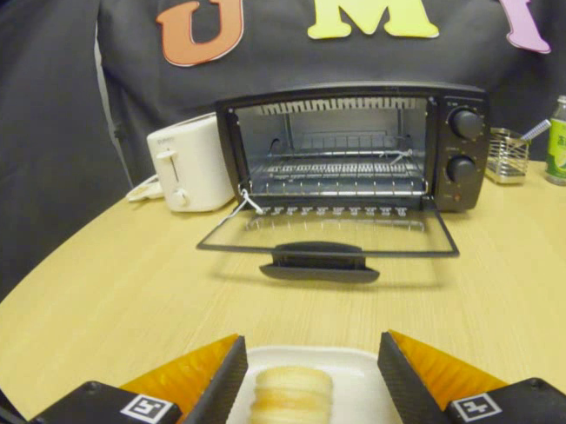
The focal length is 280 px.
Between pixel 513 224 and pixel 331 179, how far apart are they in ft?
0.875

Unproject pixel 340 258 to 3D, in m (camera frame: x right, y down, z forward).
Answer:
(0.049, 0.045, 0.236)

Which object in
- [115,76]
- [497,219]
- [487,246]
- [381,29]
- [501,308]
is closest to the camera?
[501,308]

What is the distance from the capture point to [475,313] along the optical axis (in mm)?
185

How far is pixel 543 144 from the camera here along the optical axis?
0.541 meters

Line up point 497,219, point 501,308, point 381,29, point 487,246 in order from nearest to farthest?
point 501,308 → point 487,246 → point 497,219 → point 381,29

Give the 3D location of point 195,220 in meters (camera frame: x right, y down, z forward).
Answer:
(-0.137, 0.013, 0.431)

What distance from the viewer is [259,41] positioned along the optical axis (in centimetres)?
63.7

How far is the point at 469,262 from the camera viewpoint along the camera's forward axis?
0.801ft

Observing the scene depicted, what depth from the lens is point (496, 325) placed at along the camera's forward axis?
0.166 m

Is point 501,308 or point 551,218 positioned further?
point 551,218

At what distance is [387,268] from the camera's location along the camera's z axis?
0.862 feet

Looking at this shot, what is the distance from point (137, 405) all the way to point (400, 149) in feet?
1.687

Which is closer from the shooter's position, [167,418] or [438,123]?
[167,418]

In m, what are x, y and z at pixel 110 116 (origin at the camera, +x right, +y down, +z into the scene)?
(-0.622, -0.400, 0.831)

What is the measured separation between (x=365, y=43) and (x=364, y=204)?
54.8 centimetres

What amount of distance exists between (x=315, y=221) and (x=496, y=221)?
25.0 centimetres

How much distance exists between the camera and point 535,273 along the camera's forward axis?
0.663 ft

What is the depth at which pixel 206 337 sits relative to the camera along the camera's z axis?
8.49 inches

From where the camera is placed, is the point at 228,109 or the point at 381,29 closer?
the point at 228,109

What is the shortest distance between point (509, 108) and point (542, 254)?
58.1cm

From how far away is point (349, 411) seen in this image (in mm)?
133

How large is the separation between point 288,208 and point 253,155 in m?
0.102
